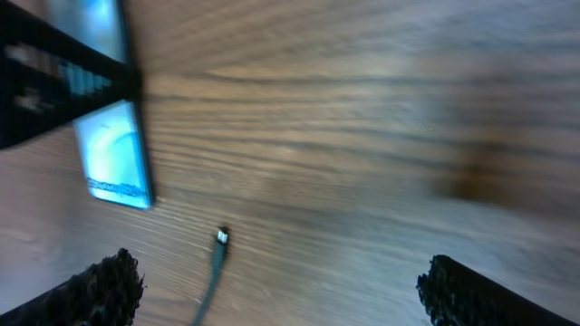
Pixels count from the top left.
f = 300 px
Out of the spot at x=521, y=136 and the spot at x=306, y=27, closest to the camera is the spot at x=521, y=136.
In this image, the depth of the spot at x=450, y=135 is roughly 0.11 m.
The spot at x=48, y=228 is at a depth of 0.32 m.
